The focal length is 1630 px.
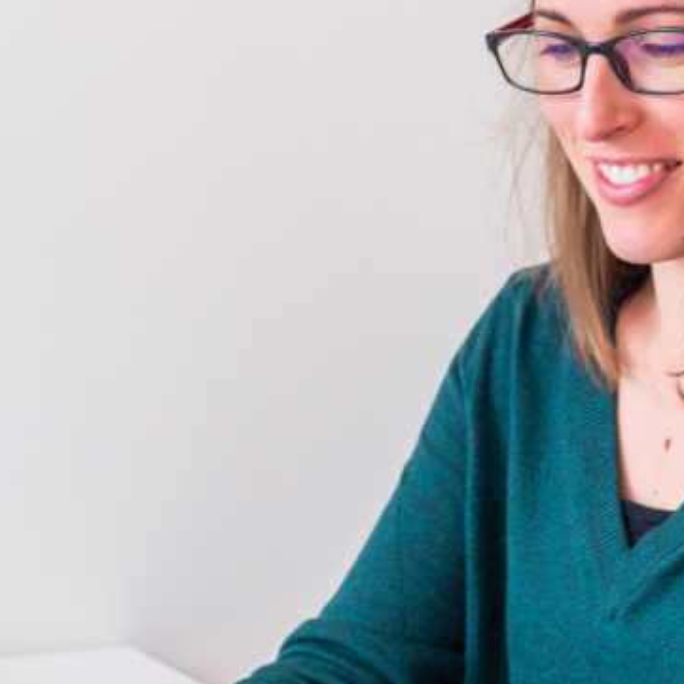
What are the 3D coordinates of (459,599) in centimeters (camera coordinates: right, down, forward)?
(9, 19, 123)

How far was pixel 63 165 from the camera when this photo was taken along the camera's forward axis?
4.71 feet

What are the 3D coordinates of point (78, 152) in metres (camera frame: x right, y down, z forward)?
(-0.24, -0.17, 1.44)

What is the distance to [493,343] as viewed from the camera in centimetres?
125

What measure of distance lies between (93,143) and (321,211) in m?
0.25

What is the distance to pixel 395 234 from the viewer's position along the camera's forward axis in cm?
162

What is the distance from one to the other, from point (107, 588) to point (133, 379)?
197 mm

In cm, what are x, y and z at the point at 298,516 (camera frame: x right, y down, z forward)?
(-4, 17, 160)

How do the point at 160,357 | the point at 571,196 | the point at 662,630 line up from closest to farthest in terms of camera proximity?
the point at 662,630
the point at 571,196
the point at 160,357

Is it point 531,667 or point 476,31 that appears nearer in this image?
point 531,667

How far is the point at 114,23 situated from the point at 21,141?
0.45ft

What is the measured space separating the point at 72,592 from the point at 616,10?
2.48 ft

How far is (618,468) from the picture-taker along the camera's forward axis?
1146mm

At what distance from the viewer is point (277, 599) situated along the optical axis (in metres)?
1.60

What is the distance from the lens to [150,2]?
146cm

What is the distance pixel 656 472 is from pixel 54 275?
582 mm

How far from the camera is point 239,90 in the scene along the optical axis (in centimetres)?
151

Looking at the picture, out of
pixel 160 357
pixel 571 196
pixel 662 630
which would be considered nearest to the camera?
pixel 662 630

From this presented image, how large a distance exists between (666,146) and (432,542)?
1.13ft

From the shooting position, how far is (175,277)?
4.93 ft

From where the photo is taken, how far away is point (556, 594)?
1.14 meters

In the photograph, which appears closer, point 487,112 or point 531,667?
point 531,667

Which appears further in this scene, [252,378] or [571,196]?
[252,378]
